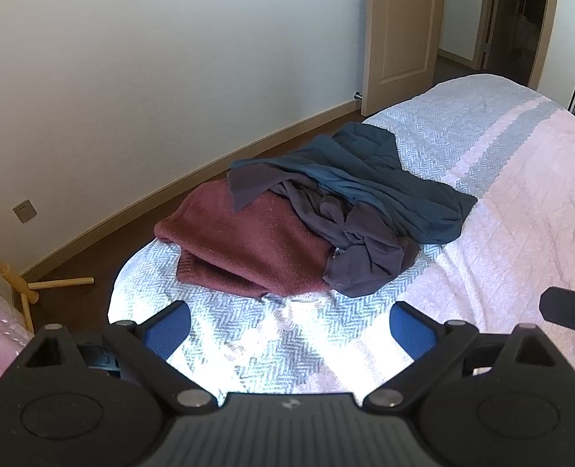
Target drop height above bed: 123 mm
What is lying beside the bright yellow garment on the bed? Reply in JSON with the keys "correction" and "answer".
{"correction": "None of the garments on the bed is bright yellow; they are maroon, dark teal and dark purple-grey.", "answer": null}
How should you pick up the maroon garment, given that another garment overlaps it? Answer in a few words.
Lift off the overlapping garment first.
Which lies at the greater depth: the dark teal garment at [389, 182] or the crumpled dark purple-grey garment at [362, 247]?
dark teal garment
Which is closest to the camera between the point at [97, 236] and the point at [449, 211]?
point at [449, 211]
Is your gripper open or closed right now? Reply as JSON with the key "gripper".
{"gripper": "open"}
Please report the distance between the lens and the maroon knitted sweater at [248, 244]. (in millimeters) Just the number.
507
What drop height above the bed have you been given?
The given drop height above the bed is 123 mm.
